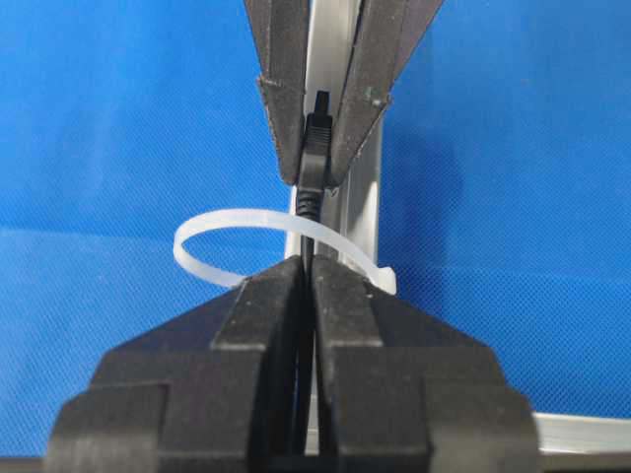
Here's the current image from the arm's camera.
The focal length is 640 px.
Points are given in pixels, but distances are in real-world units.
How far are pixel <616, 384> and pixel <160, 86> from each other? -> 20.7 centimeters.
how far away is pixel <616, 384> from the camera in this shot -> 21.4 centimeters.
Determine whether pixel <235, 221> is positioned at a distance of less than 26 centimeters from the camera. Yes or no? -> Yes.
Work out how far pixel <240, 214> is from the camera's viewpoint. -> 15.0 centimeters.
Quick check: how far is pixel <273, 260> from pixel <235, 221>? -> 8.3 centimeters.
Ranking pixel <487, 342> and pixel <362, 257> by distance from the camera, which comes out farther? -> Pixel <487, 342>.
For this image, is the camera closer to pixel <160, 86> or not, when compared with pixel <273, 260>? Yes or no? -> No.
